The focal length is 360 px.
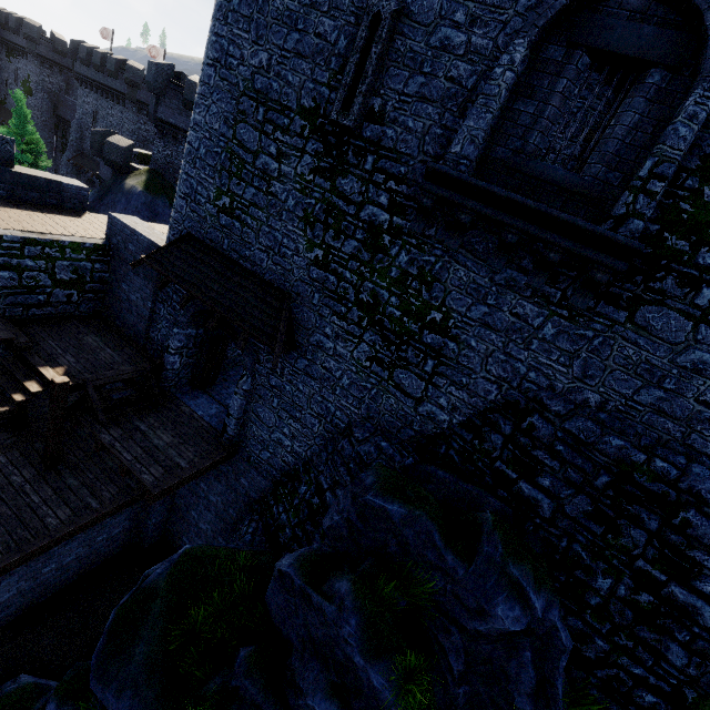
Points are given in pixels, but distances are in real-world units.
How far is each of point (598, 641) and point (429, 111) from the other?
11.2 metres

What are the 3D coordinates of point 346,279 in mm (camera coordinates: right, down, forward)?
(-213, -1942, 9070)

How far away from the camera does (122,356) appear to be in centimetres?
1217

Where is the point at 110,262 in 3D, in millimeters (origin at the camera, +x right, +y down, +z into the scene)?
(-9022, -3417, 13094)

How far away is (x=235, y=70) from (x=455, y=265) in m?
7.94

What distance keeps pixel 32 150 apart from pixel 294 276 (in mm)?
31252

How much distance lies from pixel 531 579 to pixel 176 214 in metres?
13.2

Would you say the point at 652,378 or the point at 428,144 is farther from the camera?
the point at 428,144

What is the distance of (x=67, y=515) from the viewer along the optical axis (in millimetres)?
10102

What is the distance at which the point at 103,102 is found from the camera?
39.5 metres

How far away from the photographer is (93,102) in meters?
40.2

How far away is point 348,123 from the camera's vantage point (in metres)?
8.20

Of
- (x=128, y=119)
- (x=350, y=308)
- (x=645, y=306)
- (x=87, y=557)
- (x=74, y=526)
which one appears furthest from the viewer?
(x=128, y=119)

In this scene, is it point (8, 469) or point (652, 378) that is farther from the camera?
point (8, 469)

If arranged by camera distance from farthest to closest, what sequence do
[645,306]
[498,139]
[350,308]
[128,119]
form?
[128,119]
[350,308]
[498,139]
[645,306]

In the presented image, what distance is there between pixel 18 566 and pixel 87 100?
5184cm

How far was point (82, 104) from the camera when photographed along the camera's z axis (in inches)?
1620

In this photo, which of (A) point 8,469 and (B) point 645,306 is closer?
(B) point 645,306

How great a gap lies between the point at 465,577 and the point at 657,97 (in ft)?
29.8

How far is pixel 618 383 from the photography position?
688 centimetres

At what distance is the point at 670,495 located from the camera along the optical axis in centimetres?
648

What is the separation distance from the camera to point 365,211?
8.54 metres

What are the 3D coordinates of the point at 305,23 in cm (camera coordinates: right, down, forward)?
(-117, -783, 839)
